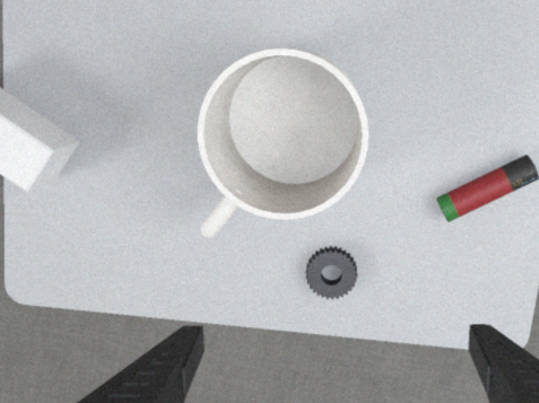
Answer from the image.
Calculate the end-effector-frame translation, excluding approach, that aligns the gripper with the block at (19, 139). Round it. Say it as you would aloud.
left nineteen centimetres, up one centimetre
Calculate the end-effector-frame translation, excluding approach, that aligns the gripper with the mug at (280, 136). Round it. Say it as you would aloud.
left four centimetres, up one centimetre
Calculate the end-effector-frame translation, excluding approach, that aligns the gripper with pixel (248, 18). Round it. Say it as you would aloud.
left six centimetres, up eight centimetres
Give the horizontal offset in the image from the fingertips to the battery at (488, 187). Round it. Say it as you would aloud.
right ten centimetres
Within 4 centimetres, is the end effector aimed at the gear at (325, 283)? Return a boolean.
false
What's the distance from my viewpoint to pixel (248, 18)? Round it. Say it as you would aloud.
forty-three centimetres
